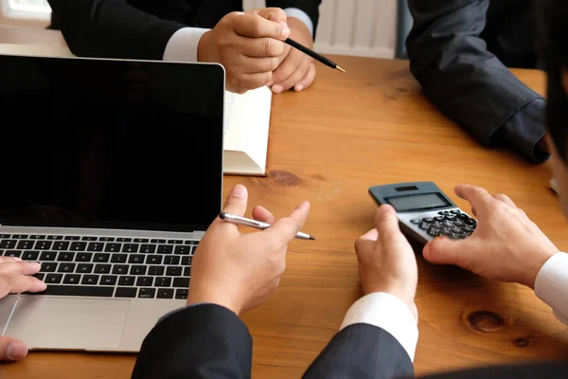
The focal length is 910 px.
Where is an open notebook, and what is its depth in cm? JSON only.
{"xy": [247, 132], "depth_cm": 136.2}
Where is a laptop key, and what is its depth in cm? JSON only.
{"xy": [79, 291], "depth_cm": 107.4}
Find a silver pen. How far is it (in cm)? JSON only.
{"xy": [257, 225], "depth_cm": 108.3}
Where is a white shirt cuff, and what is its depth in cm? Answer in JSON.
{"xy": [385, 318], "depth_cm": 99.5}
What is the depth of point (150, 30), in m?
1.523
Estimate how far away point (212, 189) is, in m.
1.154
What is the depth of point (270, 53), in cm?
134.8
